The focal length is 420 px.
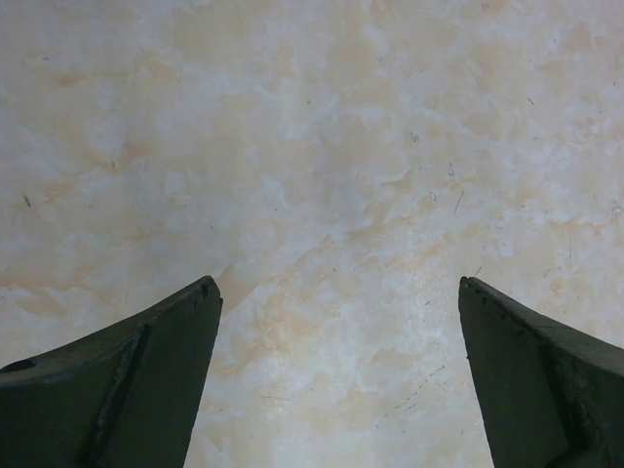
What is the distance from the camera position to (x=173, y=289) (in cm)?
28.7

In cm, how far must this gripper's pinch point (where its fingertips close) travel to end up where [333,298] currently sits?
15.6

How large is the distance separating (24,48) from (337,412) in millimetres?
319

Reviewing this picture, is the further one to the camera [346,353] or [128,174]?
[346,353]

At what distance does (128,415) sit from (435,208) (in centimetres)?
26.8

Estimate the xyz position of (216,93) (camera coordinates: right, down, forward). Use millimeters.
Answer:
(-64, -96, 291)

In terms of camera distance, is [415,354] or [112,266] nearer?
[112,266]

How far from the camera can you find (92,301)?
28.0 centimetres

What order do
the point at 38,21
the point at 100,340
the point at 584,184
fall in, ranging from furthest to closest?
the point at 584,184 → the point at 38,21 → the point at 100,340

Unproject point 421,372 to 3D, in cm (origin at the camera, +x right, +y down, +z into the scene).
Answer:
(8.3, 10.5, 31.2)

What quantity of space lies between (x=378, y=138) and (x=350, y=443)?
8.79 inches

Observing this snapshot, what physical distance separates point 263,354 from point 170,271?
85 mm

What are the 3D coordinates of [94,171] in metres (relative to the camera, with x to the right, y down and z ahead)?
(-0.140, -0.041, 0.280)

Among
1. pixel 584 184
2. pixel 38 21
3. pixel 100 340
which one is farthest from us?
pixel 584 184

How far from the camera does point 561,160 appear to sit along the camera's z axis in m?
0.33

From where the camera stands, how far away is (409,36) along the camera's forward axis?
31.1 centimetres

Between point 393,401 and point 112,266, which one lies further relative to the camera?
point 393,401

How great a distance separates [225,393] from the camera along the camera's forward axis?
29.2cm

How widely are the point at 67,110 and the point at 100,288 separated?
0.380 feet

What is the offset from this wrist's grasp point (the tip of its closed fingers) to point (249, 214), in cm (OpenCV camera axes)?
(-5.2, -3.3, 14.5)

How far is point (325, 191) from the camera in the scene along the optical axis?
302 mm

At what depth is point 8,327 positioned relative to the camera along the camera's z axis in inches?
10.74

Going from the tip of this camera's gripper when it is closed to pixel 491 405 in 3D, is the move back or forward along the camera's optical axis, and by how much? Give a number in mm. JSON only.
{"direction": "back", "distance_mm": 34}

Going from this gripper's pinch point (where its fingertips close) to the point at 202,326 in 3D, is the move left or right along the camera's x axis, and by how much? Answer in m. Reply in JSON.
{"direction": "left", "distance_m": 0.043}

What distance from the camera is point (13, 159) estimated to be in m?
0.27

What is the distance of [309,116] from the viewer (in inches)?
11.82

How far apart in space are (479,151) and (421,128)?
50 millimetres
